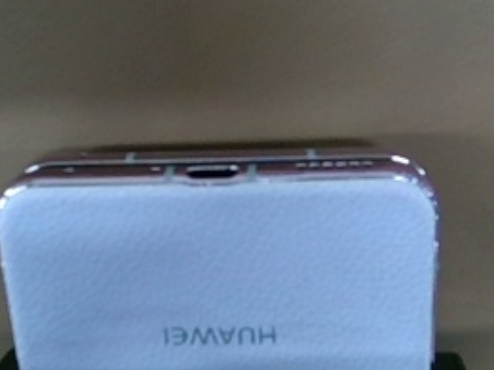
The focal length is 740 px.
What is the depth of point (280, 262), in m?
0.12
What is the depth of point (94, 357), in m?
0.12
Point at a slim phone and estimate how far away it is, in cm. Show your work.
Position in the image: (221, 308)
Edges: (16, 345), (432, 345)
Span in pixels = 432 - 16 = 416 px
Physical span ~ 7.0 cm
Depth = focal length * physical span / span in pixels = 740 * 7.0 / 416 = 12.5 cm
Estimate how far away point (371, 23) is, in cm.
13.7
